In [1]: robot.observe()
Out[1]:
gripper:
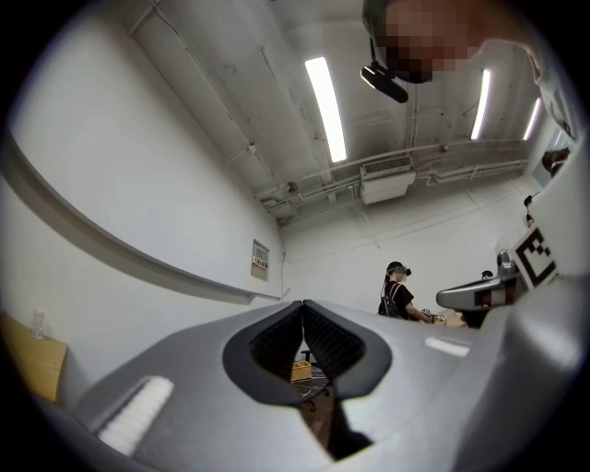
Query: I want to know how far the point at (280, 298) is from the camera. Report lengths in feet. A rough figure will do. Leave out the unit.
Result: 7
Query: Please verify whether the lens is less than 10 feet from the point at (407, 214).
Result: Yes.
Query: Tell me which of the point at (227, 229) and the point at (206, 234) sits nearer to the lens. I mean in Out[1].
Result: point at (206, 234)
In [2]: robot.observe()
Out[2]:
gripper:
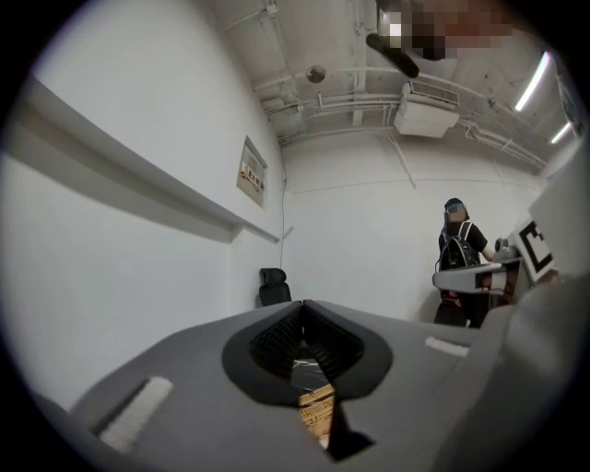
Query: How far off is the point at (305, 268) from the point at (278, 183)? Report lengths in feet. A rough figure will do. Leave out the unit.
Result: 4
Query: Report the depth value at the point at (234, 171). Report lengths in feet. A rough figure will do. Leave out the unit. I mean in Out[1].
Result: 6
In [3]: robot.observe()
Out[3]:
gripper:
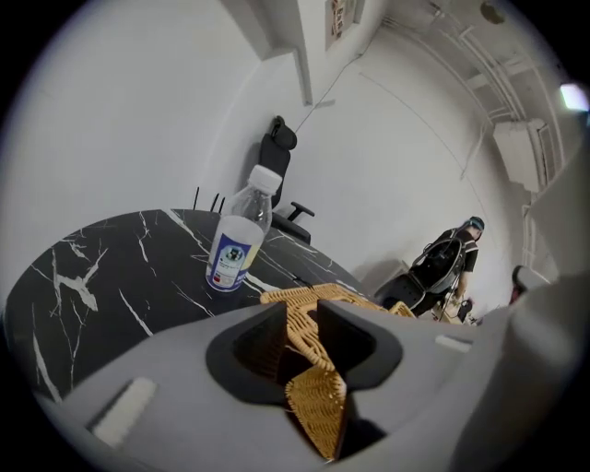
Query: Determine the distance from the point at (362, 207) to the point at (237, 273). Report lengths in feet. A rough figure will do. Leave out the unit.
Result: 5
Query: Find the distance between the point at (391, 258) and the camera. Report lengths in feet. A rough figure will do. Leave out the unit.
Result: 5
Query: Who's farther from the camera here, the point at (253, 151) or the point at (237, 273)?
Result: point at (253, 151)
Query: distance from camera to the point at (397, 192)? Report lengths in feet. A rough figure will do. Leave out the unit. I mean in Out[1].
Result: 7
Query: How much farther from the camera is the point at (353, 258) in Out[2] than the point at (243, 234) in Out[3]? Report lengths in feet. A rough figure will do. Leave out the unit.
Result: 4
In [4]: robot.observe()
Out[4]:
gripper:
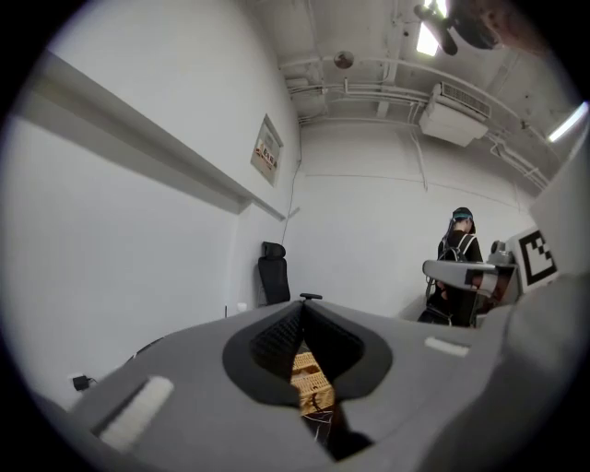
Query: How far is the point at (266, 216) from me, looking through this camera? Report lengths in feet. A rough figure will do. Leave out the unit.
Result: 4
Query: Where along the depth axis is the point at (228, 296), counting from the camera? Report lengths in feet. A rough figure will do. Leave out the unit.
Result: 3
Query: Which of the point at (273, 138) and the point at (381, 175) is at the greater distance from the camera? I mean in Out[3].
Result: point at (381, 175)
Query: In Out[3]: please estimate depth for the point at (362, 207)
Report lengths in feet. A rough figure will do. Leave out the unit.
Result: 4
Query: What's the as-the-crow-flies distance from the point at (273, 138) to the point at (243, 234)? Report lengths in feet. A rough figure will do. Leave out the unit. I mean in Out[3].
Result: 3
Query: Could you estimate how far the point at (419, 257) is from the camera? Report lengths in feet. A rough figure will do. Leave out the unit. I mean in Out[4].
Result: 4
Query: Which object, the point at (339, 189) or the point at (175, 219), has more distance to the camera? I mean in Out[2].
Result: point at (339, 189)
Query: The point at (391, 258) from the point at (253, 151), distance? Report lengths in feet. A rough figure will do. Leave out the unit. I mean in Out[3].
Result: 6
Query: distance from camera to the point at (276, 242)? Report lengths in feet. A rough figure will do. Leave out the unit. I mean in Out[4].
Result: 5
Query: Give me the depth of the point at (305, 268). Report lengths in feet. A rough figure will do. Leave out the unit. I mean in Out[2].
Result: 5
